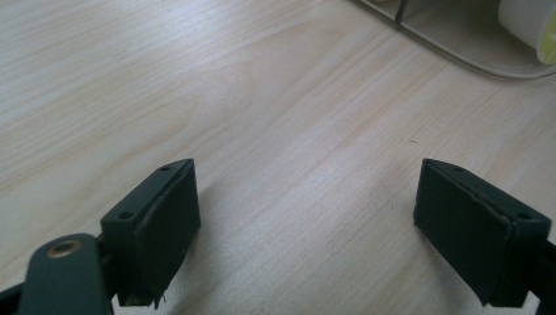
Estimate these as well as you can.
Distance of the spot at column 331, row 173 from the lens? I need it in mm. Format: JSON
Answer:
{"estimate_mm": 113}
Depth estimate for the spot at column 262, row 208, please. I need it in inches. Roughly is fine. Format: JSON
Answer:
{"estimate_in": 4}
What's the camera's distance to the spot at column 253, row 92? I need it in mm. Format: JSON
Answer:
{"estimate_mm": 133}
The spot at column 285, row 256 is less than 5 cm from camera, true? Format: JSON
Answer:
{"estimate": false}
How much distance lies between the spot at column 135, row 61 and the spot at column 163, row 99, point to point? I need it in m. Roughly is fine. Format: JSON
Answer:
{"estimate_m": 0.03}
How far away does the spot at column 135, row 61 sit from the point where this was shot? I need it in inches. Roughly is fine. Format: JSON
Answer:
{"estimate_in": 6}
